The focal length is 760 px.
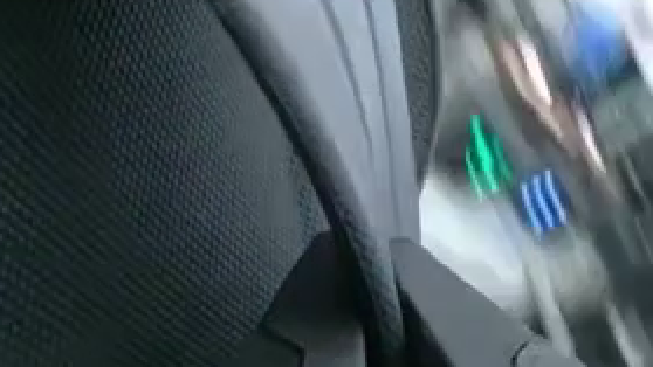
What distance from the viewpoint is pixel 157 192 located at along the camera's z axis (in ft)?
0.428

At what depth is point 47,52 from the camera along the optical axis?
116mm

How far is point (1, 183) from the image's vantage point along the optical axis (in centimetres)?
11.6

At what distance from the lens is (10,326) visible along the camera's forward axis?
119 mm

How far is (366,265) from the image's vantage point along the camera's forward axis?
8.5cm

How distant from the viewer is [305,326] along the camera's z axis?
0.078m

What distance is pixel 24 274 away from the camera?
4.72 inches

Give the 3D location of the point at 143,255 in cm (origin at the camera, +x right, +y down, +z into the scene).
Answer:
(-3.1, 1.2, 13.0)

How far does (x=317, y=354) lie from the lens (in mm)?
72

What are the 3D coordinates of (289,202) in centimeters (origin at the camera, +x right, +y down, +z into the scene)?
(-0.7, 0.3, 14.2)

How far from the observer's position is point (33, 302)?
0.399 feet

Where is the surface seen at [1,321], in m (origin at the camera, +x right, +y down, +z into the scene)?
(-0.051, 0.021, 0.118)
